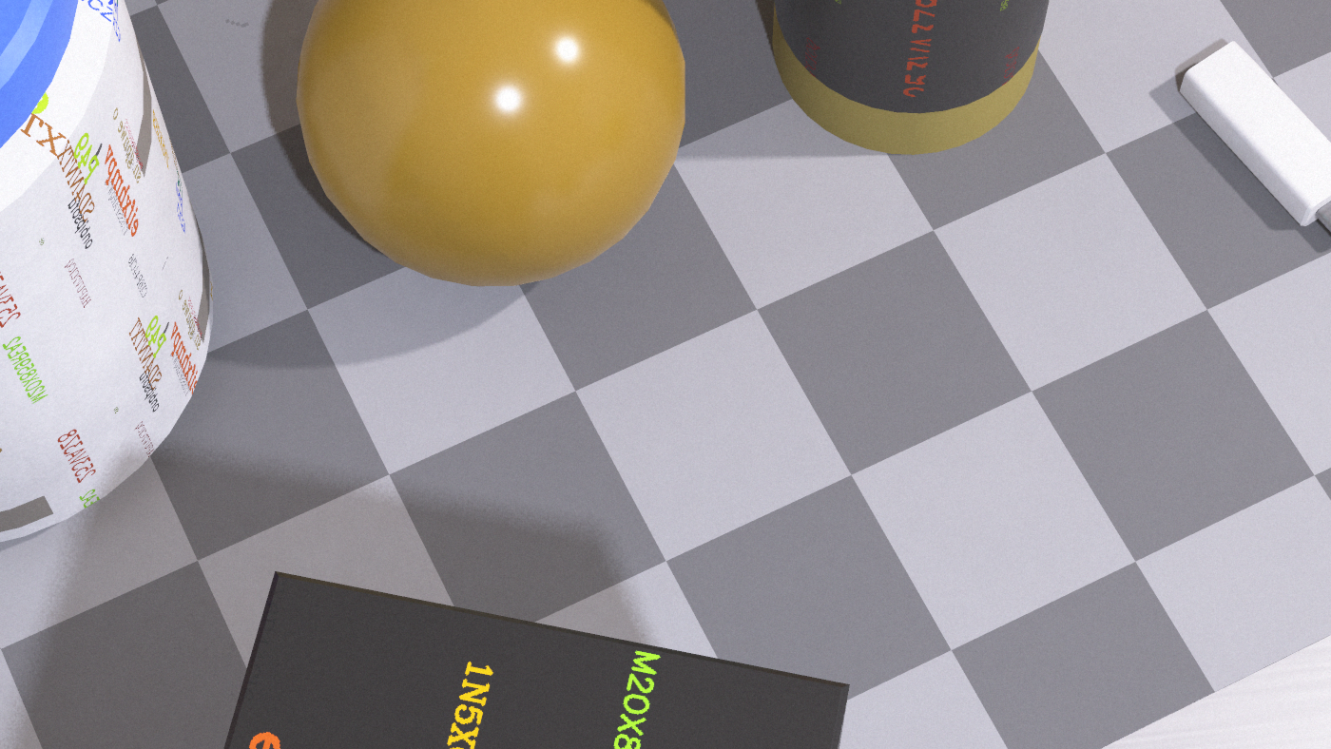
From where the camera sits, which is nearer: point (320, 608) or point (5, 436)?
point (320, 608)

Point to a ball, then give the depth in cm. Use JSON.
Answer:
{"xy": [491, 127], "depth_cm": 44.8}

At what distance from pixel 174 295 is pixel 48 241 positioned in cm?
5.5

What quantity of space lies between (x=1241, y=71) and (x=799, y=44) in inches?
3.23

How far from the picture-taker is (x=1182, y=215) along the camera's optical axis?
507 millimetres

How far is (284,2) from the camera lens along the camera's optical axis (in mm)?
528

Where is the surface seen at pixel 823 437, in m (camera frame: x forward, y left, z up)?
(0.489, -0.028, -0.011)

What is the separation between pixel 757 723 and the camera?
0.315 m

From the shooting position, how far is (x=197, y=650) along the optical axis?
1.551 ft

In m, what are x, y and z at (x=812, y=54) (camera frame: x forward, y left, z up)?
(0.497, -0.026, 0.057)

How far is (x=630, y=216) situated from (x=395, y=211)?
4.0 cm

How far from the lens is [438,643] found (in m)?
0.319

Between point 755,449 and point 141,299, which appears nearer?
point 141,299

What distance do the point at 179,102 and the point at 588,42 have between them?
0.102m

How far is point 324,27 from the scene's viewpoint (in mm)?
463

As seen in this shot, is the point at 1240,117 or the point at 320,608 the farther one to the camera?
the point at 1240,117

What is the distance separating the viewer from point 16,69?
1.253 ft

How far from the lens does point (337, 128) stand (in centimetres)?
45.9
